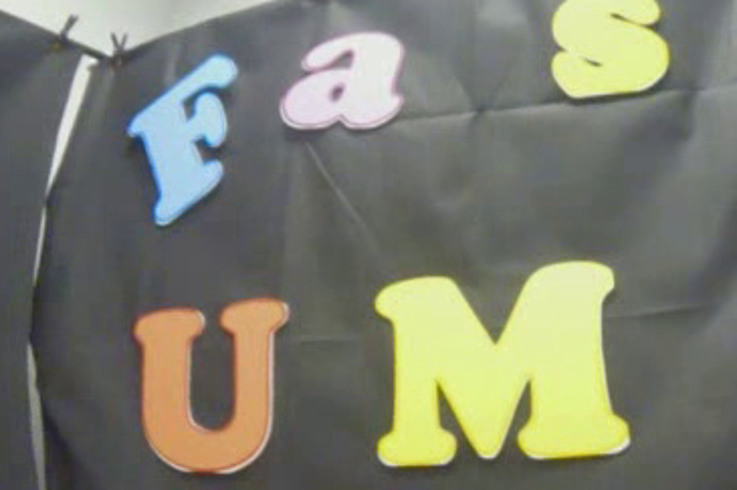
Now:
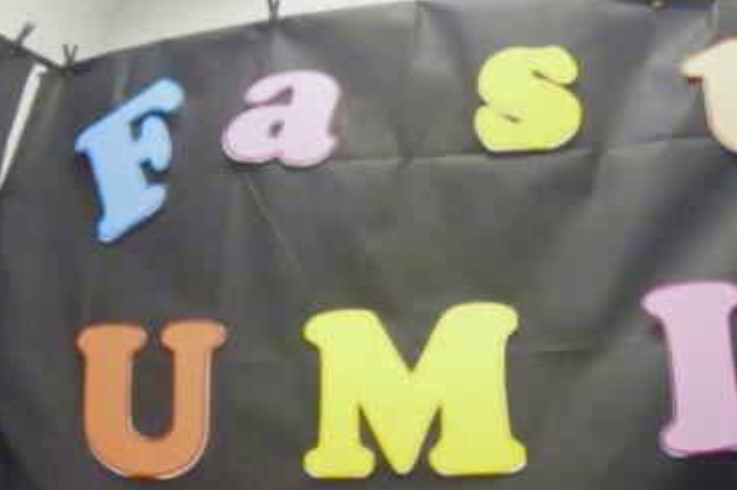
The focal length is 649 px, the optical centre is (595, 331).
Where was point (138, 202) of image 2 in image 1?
[194, 181]
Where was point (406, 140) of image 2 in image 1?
[479, 93]
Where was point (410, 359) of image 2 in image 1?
[494, 329]
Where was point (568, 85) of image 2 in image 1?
[651, 26]
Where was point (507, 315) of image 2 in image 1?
[602, 275]
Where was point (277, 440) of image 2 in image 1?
[349, 426]
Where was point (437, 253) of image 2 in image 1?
[519, 211]
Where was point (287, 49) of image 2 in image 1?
[344, 14]
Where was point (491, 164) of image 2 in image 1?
[574, 112]
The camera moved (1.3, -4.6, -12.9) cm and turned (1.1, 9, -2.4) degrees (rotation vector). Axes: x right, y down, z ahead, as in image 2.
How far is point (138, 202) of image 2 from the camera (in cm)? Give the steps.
Same point in image 1: (194, 181)
Lens distortion: too large to triangulate
Depth: about 101.3 cm
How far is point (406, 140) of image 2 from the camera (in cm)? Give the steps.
Same point in image 1: (479, 93)
Lens distortion: too large to triangulate
Depth: about 109.2 cm
